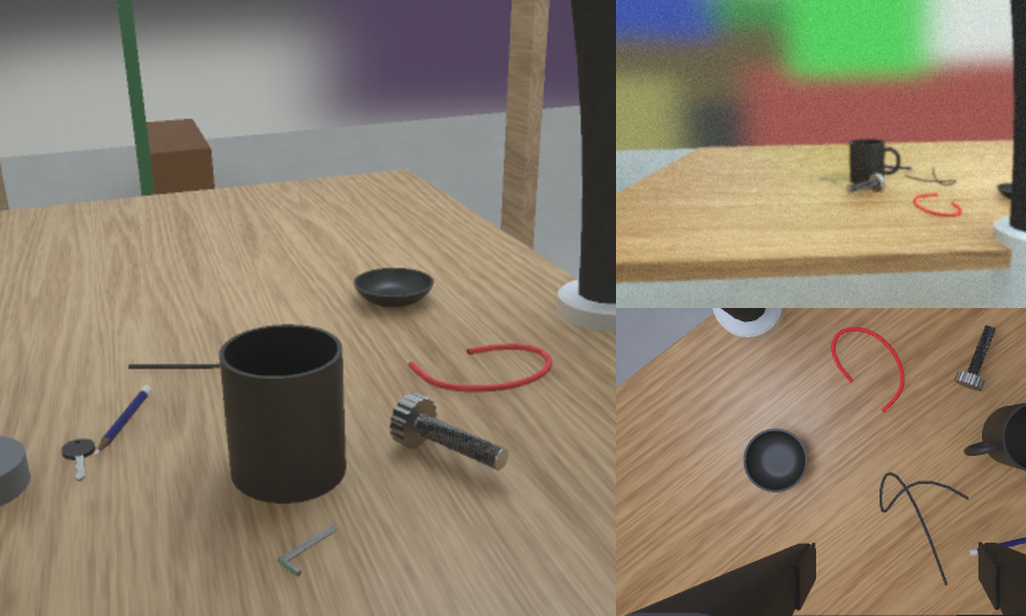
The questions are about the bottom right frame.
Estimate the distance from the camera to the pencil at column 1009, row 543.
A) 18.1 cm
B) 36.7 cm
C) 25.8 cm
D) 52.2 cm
D
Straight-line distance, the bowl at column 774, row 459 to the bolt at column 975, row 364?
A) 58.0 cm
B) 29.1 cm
B
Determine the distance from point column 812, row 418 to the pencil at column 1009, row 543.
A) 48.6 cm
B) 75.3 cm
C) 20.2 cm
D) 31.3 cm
D
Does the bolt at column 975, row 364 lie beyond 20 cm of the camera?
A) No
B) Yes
B
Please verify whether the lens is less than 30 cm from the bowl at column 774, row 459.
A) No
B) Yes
A
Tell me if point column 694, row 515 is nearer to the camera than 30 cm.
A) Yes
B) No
B
